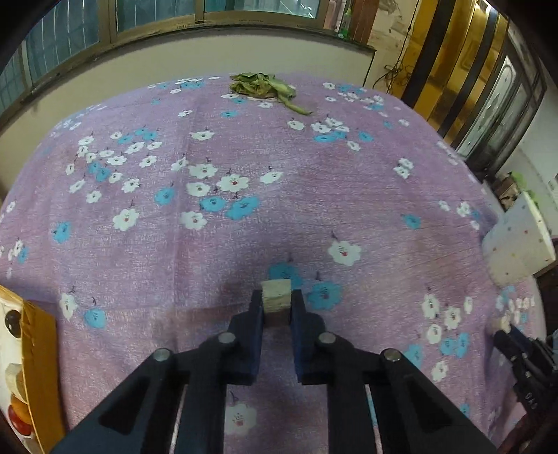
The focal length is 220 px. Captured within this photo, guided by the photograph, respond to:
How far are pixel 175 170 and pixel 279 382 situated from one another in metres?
0.19

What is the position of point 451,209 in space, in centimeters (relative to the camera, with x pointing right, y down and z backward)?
(23.4, -4.1, -21.1)

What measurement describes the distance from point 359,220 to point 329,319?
90mm

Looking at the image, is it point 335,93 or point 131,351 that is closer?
point 131,351

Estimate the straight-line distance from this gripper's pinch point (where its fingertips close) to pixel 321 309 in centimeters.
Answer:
3.1

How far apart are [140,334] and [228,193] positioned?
12.7cm

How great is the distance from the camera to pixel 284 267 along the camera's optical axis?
14.4 centimetres

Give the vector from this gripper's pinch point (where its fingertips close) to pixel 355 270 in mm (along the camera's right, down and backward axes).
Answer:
(59, -13, -18)

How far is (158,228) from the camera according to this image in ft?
0.48

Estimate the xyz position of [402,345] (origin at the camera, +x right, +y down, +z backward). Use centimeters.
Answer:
(9.2, 7.6, -12.2)

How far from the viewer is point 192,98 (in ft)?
0.87

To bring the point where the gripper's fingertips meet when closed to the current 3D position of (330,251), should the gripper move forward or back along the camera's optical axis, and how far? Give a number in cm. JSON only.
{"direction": "forward", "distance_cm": 2.4}

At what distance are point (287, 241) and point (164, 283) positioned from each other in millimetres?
91

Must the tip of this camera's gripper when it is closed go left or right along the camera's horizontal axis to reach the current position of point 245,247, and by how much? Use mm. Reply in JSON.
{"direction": "left", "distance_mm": 20}

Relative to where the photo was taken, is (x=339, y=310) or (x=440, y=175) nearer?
(x=339, y=310)

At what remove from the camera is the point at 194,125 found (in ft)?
0.74

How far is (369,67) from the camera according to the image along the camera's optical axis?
2.751ft

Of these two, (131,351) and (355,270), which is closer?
(131,351)

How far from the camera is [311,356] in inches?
2.79

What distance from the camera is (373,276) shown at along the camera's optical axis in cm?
14.8

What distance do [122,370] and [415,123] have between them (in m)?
0.58

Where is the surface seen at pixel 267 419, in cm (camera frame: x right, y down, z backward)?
(-0.5, 10.4, -9.2)

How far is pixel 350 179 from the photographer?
0.661 feet

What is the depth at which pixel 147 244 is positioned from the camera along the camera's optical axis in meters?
0.14

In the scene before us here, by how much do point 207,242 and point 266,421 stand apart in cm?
12.4

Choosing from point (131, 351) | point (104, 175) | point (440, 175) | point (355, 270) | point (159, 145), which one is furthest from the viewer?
point (440, 175)

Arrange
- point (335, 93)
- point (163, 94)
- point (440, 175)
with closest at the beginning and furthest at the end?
point (440, 175)
point (163, 94)
point (335, 93)
